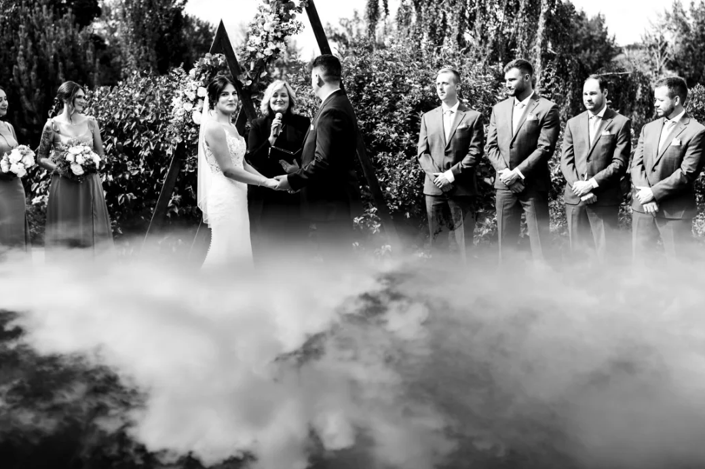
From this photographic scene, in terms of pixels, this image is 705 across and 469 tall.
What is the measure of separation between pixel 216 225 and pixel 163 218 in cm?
154

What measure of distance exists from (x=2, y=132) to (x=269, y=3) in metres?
3.10

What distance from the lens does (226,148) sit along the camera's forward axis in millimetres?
6324

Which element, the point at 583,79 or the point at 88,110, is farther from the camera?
the point at 583,79

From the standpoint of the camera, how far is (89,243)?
1.85 m

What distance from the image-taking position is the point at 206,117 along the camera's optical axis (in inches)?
256

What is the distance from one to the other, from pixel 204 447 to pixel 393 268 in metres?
0.49

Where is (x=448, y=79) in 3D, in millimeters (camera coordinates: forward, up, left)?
(7915, 1548, -958)

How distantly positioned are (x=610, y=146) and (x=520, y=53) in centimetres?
1441

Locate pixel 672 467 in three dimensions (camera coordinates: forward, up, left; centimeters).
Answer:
(82, -24, -32)

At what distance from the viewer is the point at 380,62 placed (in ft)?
34.6

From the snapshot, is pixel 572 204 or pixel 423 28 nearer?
pixel 572 204

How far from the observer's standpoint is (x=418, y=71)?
1065cm

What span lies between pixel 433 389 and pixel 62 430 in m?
0.42

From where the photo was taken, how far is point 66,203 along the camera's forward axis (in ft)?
27.2

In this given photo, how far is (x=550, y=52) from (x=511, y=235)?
1506 centimetres

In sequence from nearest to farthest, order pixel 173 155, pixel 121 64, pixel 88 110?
1. pixel 173 155
2. pixel 88 110
3. pixel 121 64

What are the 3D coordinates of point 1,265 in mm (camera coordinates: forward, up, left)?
(1312, -51, 589)

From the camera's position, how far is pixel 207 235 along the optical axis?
6253 millimetres

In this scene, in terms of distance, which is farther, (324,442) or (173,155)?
(173,155)

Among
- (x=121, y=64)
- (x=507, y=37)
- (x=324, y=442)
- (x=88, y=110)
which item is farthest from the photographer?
(x=121, y=64)

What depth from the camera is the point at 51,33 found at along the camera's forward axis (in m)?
25.8

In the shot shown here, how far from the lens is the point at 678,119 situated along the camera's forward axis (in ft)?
24.3
